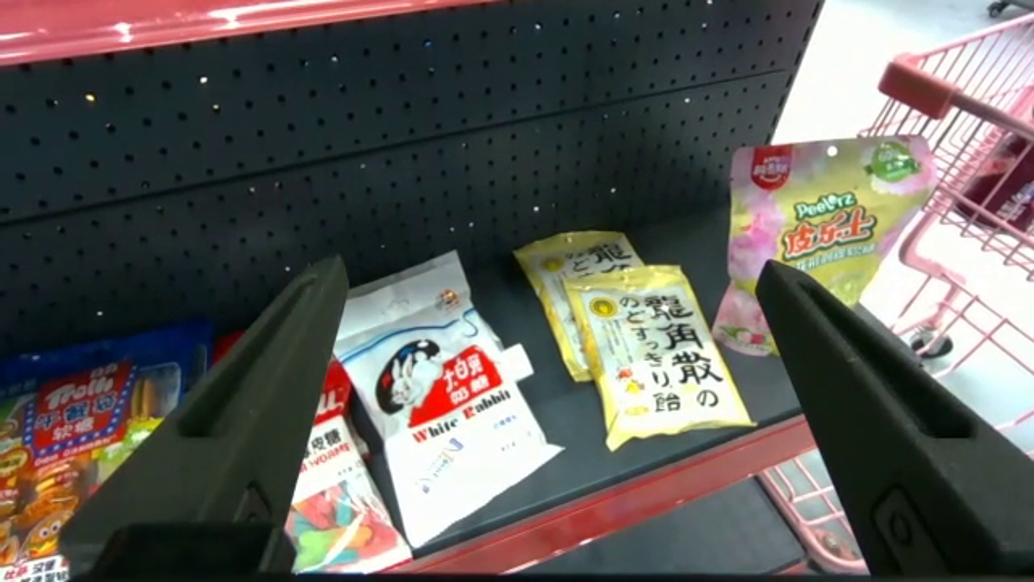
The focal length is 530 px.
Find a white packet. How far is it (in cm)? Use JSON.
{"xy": [417, 353], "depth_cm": 46.1}
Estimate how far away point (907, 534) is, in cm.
7.9
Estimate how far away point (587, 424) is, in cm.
46.8
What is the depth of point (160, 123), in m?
0.406
